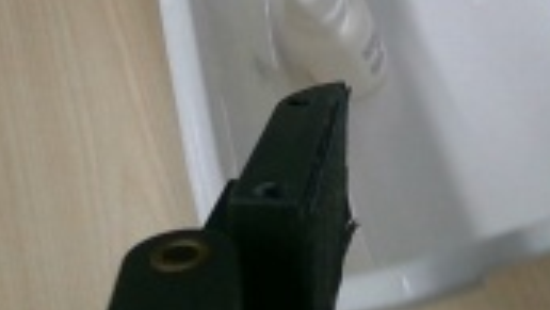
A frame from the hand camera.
Input: Can you tell if the spot at (203, 62) is closer to the camera than the small white bottle at (330, 23)?
Output: Yep
Input: What is the distance between the spot at (190, 46) and the small white bottle at (330, 23), measured point to point? Tell me briefly.
Output: Around 7.8 centimeters.
Input: What's nearer the camera in this picture, the spot at (36, 135) or the spot at (471, 107)? Tell me briefly.
Output: The spot at (471, 107), I think.
Input: What's the depth to the spot at (516, 241)? Answer in a sentence.
Output: The camera is 13.6 centimeters from the spot at (516, 241).
Input: distance the spot at (516, 241) and the spot at (414, 177)
Tell me briefly.
Output: Looks like 13.6 centimeters.
Input: Would you say the spot at (190, 46) or the spot at (203, 257) is farther from the camera? Tell me briefly.
Output: The spot at (190, 46).
Input: Tell me how far into the scene the spot at (414, 177) sits, measured from the camera. Tell me briefly.
Output: Estimated at 27.1 centimeters.
